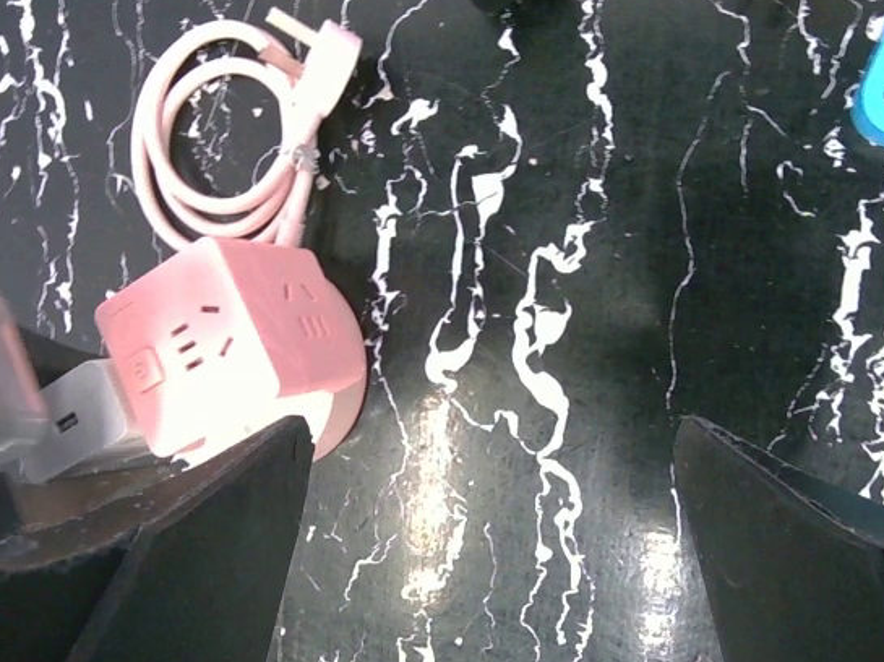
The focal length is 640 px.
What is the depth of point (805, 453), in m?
0.242
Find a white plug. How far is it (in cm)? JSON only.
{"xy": [94, 437], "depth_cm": 22.7}
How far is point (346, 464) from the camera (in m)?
0.297
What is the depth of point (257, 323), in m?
0.205
